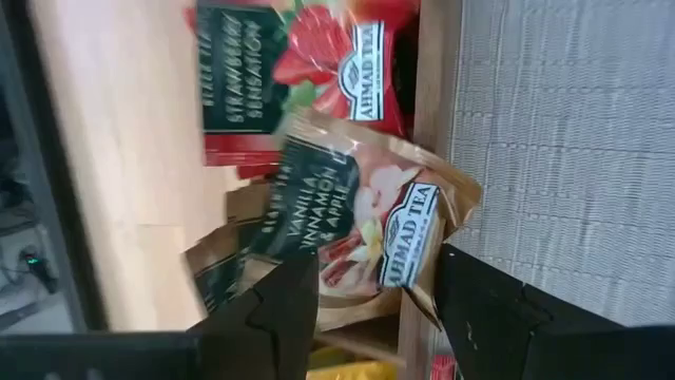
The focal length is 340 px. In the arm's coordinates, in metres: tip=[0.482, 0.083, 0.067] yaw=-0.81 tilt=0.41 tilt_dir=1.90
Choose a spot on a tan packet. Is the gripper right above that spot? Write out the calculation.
Tan packet: at (368, 215)
Going straight down, the gripper lands at: (374, 250)
Error right in the image ≈ -0.002 m
Error up in the image ≈ 0.011 m
Image right, in the arm's axes = (cos(yaw), sin(yaw)) = (cos(-0.81), sin(-0.81)) = (0.689, -0.724)
Image up, in the arm's axes = (-sin(yaw), cos(yaw)) = (0.724, 0.689)
Move = error right × image right + error up × image up = -0.002 × (0.689, -0.724) + 0.011 × (0.724, 0.689) = (0.007, 0.009) m
New position = tip + move = (0.482, 0.083) + (0.007, 0.009) = (0.489, 0.092) m
Distance to move = √(0.007² + 0.009²) = 0.011 m
Lined up (within 0.02 m)? 0.011 < 0.02, so yes
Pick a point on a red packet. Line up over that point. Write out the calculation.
Red packet: at (306, 63)
Going straight down, the gripper lands at: (374, 250)
Error right in the image ≈ -0.028 m
Error up in the image ≈ 0.061 m
Image right, in the arm's axes = (cos(yaw), sin(yaw)) = (cos(-0.81), sin(-0.81)) = (0.689, -0.724)
Image up, in the arm's axes = (-sin(yaw), cos(yaw)) = (0.724, 0.689)
Move = error right × image right + error up × image up = -0.028 × (0.689, -0.724) + 0.061 × (0.724, 0.689) = (0.025, 0.062) m
New position = tip + move = (0.482, 0.083) + (0.025, 0.062) = (0.507, 0.145) m
Distance to move = √(0.025² + 0.062²) = 0.067 m
Lined up before moving (within 0.02 m)? 0.067 ≥ 0.02, so no
